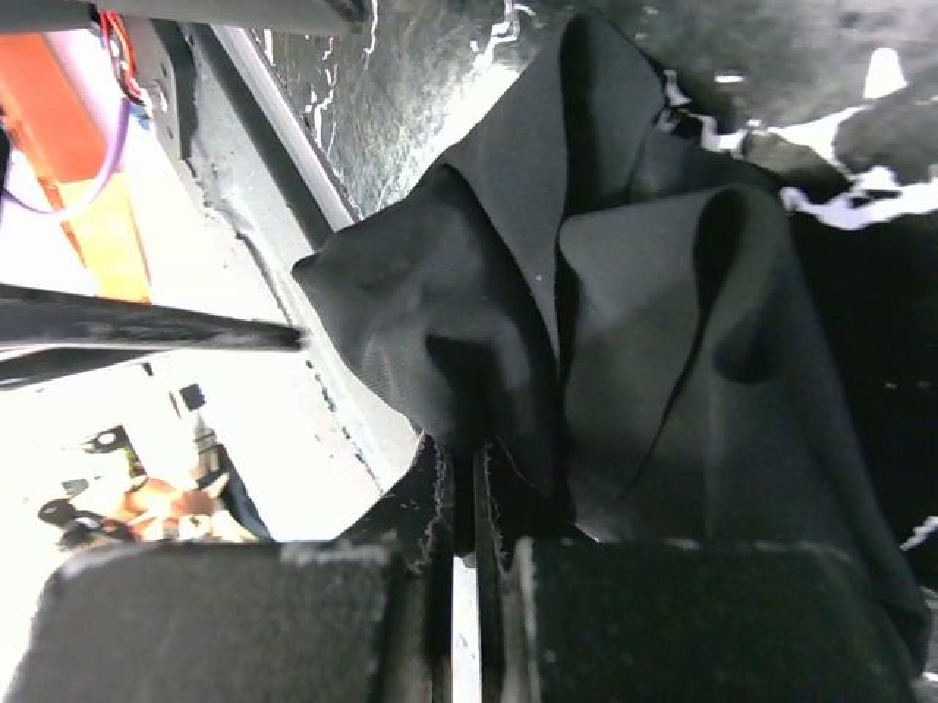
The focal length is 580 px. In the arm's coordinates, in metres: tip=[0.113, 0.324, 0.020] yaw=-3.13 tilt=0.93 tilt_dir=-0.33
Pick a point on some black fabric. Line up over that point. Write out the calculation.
Black fabric: at (584, 293)
Where the gripper would land: (502, 414)
Gap right in the image: about 0.032 m
Gap up in the image: about 0.053 m
Image right, in the arm's axes = (cos(yaw), sin(yaw)) = (cos(-3.13), sin(-3.13)) = (-1.000, -0.012)
Image up, in the arm's axes = (-sin(yaw), cos(yaw)) = (0.012, -1.000)
Move = gap right * image right + gap up * image up = 0.032 * (-1.000, -0.012) + 0.053 * (0.012, -1.000) = (-0.031, -0.053) m
Goal = tip + move = (0.113, 0.324) + (-0.031, -0.053) = (0.082, 0.271) m
Length of the move = sqrt((-0.031)^2 + (-0.053)^2) = 0.061 m
Lined up before the move (within 0.02 m)? 0.061 >= 0.02, so no
